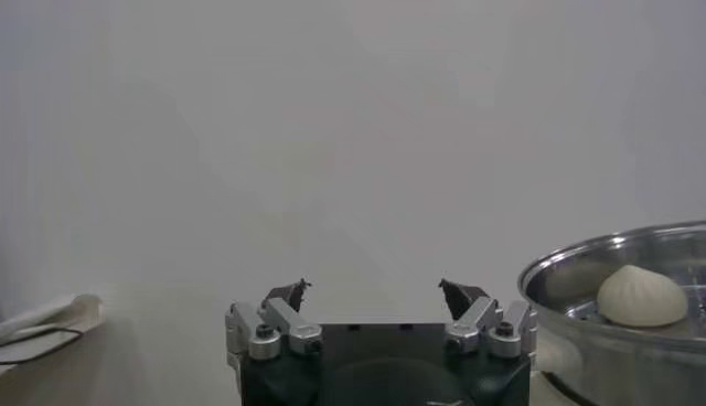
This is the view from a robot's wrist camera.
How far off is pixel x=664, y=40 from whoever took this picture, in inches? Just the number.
23

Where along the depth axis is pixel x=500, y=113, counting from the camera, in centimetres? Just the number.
60

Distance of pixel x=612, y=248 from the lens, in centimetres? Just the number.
42

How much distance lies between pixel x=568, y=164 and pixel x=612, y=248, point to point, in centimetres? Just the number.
22

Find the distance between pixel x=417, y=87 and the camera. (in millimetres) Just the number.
595

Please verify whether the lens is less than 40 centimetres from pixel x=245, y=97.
no

